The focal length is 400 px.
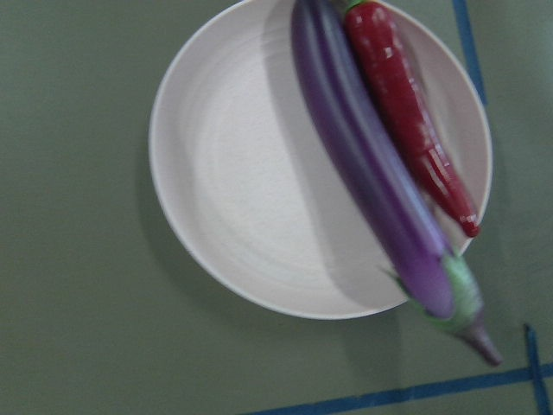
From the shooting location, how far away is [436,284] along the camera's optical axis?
0.23 m

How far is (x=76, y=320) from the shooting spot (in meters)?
0.28

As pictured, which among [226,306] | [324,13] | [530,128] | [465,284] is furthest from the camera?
[530,128]

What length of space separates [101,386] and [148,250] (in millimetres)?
97

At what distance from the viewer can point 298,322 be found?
11.20 inches

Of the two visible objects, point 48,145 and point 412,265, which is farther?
point 48,145

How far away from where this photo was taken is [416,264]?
0.772 feet

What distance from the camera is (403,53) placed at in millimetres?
263

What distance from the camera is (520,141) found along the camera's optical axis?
310mm

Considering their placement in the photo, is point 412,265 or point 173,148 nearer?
point 412,265

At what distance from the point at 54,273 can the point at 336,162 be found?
20.7 centimetres

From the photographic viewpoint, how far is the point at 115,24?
0.30 meters

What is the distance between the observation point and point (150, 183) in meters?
0.28

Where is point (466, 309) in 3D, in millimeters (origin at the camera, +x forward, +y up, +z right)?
(232, -57, 109)

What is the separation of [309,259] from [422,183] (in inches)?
3.57

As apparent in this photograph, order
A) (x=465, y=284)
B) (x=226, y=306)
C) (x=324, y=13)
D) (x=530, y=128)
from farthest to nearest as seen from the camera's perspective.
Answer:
(x=530, y=128), (x=226, y=306), (x=324, y=13), (x=465, y=284)

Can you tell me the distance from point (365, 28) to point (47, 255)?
0.26 meters

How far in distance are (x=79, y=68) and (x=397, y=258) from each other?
0.26m

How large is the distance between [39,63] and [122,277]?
167 millimetres

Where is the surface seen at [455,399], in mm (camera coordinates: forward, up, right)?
(289, -136, 129)

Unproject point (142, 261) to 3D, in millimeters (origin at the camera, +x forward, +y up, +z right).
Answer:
(280, -36, -94)

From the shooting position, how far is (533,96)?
1.030 ft

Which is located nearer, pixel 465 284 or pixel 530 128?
pixel 465 284
